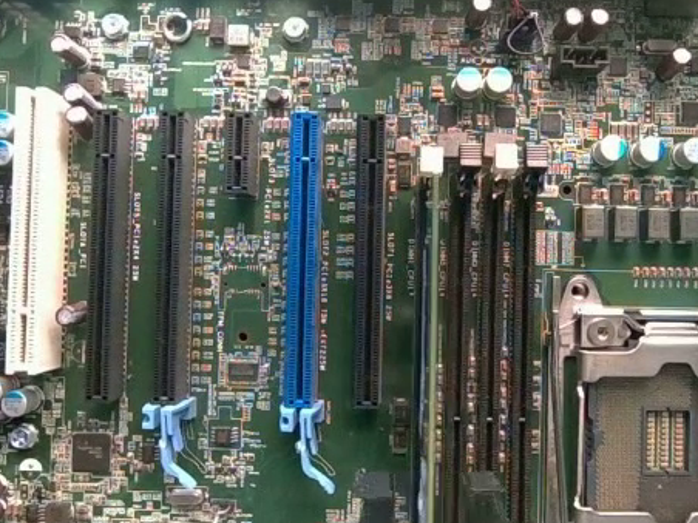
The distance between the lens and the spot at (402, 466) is 19.4 centimetres.
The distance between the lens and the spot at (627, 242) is 19.0 centimetres.
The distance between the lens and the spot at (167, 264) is 19.4 centimetres.
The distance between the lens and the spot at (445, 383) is 19.2 centimetres.
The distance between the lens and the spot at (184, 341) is 19.5 centimetres.
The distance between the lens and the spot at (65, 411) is 20.2 centimetres.
